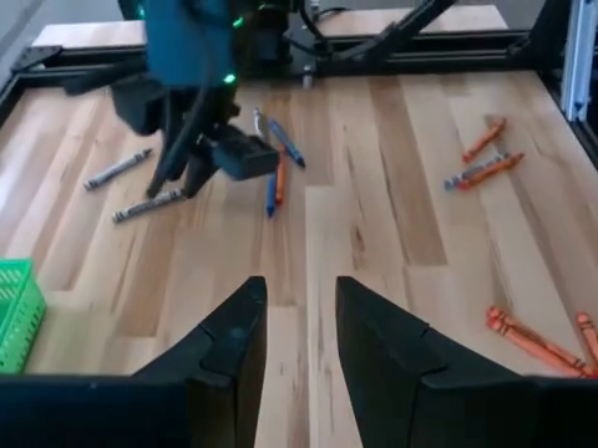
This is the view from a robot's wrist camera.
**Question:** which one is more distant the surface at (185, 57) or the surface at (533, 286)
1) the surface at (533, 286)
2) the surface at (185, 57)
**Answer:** 1) the surface at (533, 286)

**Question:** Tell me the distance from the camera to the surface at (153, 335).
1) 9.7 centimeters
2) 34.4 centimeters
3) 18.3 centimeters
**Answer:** 2) 34.4 centimeters

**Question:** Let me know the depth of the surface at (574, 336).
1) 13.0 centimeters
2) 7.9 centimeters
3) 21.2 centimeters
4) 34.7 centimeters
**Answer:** 4) 34.7 centimeters

